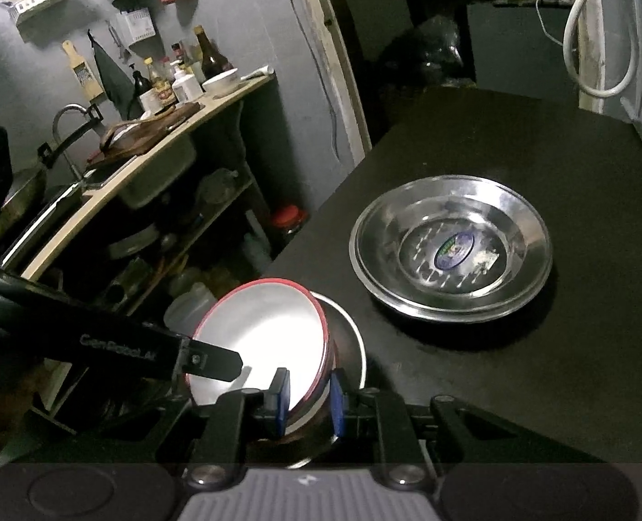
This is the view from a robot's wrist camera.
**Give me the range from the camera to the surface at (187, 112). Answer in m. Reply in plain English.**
The estimated depth of the surface at (187, 112) from the camera is 0.893 m.

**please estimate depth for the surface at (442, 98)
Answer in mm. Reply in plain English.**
Along the camera's viewing axis, the surface at (442, 98) is 549 mm out.

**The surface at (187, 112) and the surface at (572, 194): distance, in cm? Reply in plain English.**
The direct distance between the surface at (187, 112) and the surface at (572, 194) works out to 97.2 cm.

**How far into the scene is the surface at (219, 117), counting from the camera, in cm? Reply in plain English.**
The camera is separated from the surface at (219, 117) by 111.0 cm.

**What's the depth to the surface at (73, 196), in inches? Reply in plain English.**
The z-distance from the camera to the surface at (73, 196) is 26.6 in.

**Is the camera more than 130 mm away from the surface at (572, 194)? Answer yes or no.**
Yes.

